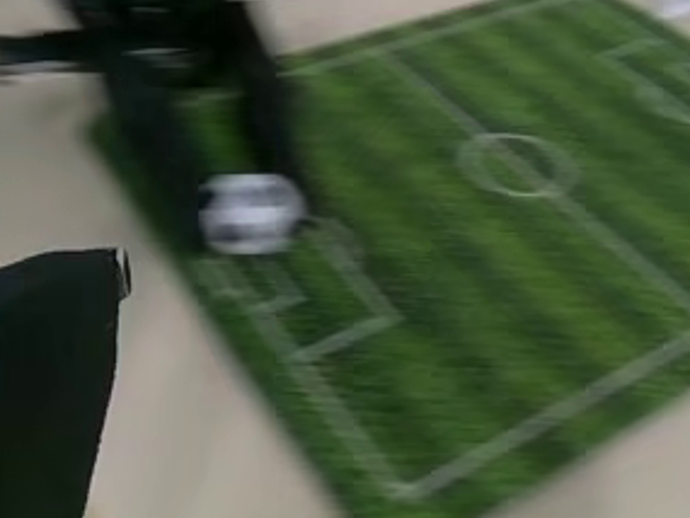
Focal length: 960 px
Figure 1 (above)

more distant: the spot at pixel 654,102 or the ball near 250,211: spot at pixel 654,102
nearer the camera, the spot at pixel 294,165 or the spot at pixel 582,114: spot at pixel 294,165
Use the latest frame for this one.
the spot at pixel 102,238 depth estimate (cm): 28.1
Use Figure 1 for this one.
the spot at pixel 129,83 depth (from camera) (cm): 26.7
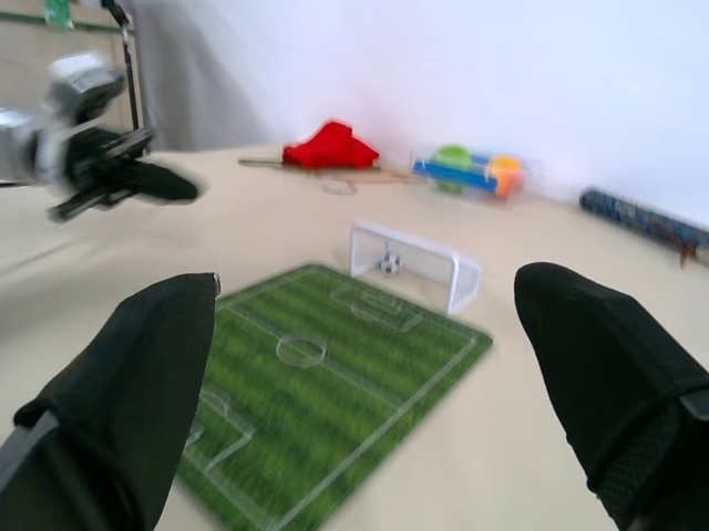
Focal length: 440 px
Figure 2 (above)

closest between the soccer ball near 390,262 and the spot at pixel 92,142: spot at pixel 92,142
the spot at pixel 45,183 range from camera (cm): 36.3
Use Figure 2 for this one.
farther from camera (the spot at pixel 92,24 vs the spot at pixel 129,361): spot at pixel 92,24
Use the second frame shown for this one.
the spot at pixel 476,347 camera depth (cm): 31.6
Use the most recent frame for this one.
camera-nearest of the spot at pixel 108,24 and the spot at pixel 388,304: spot at pixel 388,304
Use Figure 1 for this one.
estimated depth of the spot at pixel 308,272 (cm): 26.8
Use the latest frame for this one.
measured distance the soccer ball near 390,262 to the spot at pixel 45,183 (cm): 31.2
